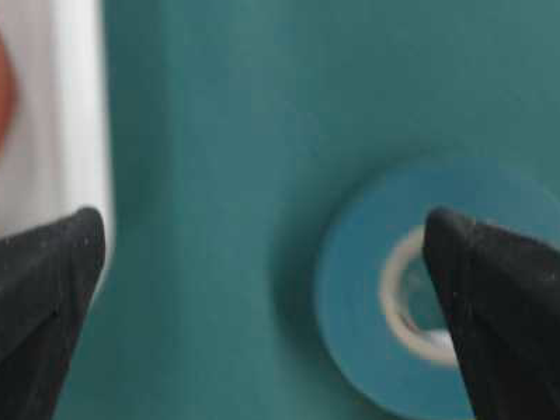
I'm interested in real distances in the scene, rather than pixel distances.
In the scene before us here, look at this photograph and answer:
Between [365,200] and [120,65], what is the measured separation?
0.256ft

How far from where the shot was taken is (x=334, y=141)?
0.817ft

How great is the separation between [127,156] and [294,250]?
54 mm

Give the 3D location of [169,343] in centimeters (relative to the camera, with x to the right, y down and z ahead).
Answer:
(-3.1, 3.7, 25.0)

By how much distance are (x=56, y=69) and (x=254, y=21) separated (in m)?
0.063

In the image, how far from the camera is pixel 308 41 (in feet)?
0.814

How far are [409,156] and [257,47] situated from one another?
0.052 m

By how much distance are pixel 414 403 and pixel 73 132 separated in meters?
0.111

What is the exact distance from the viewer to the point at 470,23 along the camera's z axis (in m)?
0.248

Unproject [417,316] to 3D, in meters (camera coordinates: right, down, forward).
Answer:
(0.038, 0.030, 0.251)

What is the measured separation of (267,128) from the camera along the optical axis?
249 mm

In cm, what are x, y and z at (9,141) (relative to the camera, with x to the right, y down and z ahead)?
(-7.6, -1.9, 24.6)

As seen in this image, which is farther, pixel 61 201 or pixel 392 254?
pixel 392 254

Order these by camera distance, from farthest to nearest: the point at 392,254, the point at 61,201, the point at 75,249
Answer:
the point at 392,254
the point at 61,201
the point at 75,249

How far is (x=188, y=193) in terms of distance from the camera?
24.9 centimetres

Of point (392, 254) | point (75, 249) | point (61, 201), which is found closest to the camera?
point (75, 249)

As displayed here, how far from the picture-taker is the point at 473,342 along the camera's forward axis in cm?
14.5

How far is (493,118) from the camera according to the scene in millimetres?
249

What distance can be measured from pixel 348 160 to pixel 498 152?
0.041 meters

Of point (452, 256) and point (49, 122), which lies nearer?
point (452, 256)

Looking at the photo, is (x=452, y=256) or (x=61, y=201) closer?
(x=452, y=256)

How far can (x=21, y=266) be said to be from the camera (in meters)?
0.123

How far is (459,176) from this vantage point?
0.233 m
